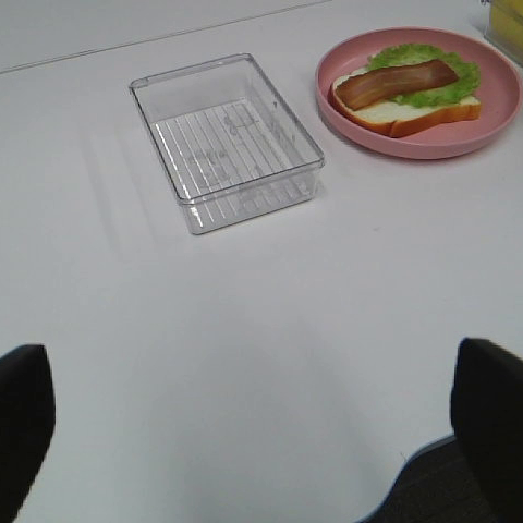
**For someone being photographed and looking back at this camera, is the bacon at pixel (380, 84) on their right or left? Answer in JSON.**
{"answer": "left"}

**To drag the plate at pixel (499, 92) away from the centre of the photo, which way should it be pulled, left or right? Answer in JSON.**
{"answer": "right"}

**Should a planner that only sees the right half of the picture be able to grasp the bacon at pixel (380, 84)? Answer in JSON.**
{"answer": "yes"}

